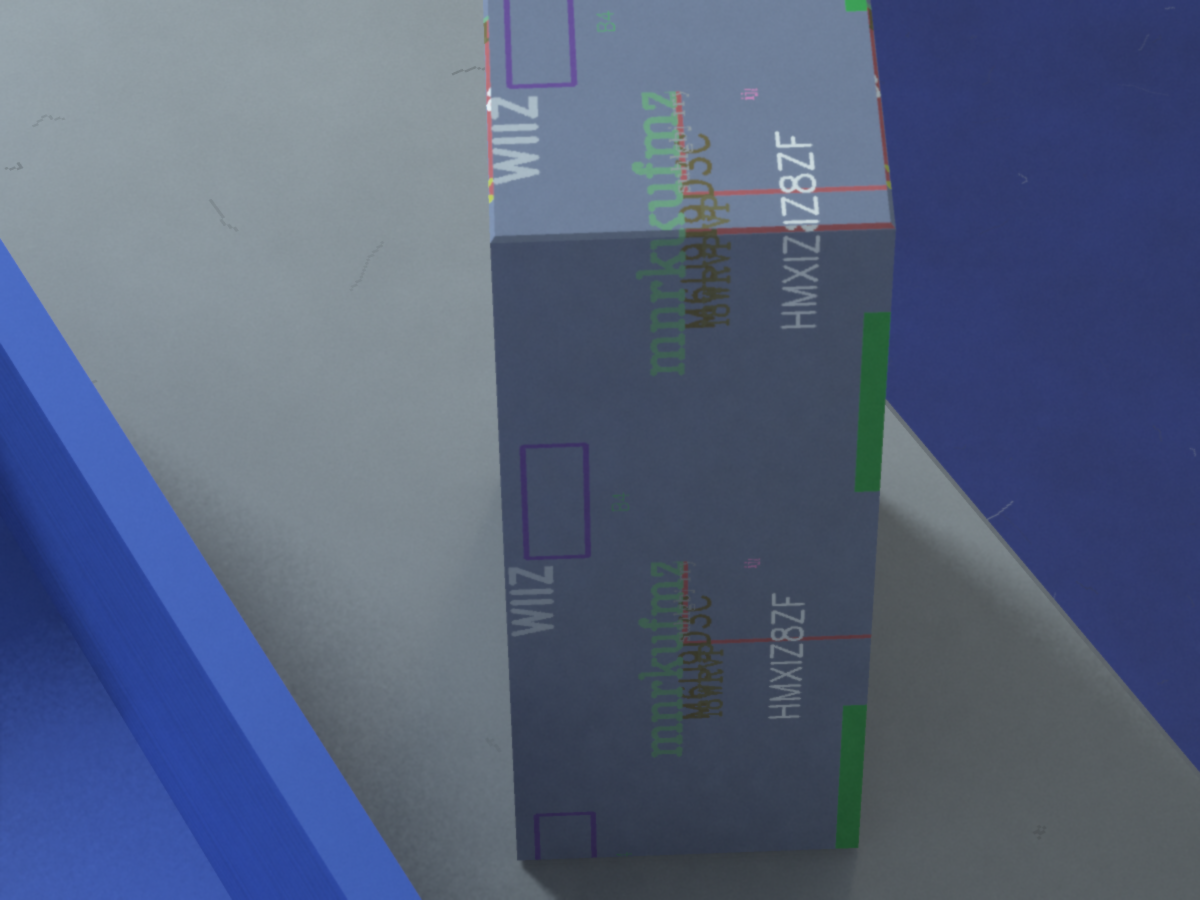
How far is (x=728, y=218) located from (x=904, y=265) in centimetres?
121.8

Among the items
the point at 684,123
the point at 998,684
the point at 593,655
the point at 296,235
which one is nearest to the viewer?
the point at 684,123

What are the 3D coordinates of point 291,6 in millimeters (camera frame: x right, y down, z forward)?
(-68, -98, 963)

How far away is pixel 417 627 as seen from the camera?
0.851 metres

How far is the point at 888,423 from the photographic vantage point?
2.898ft

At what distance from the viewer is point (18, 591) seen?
2.801 ft

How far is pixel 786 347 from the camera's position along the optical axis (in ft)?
2.317

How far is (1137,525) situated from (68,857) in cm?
104.2

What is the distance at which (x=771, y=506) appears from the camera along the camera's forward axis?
0.737m

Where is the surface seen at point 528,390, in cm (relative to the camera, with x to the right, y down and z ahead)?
(-1.2, -1.0, 71.2)

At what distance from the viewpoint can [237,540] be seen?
866 millimetres

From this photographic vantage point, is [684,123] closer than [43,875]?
Yes

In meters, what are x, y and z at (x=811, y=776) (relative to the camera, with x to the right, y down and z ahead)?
(0.039, 0.060, 0.797)

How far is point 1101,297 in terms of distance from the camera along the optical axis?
188.5 cm

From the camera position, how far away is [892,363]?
1862mm

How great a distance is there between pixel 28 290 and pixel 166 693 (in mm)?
81

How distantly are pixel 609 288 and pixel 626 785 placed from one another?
0.135 metres

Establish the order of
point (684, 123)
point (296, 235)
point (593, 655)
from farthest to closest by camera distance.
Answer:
point (296, 235) > point (593, 655) > point (684, 123)

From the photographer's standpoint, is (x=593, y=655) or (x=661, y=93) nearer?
(x=661, y=93)

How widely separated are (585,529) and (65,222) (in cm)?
22.2

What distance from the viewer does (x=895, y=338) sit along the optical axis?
1.871 m

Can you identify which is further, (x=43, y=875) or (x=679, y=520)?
(x=43, y=875)

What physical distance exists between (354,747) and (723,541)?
0.390 feet
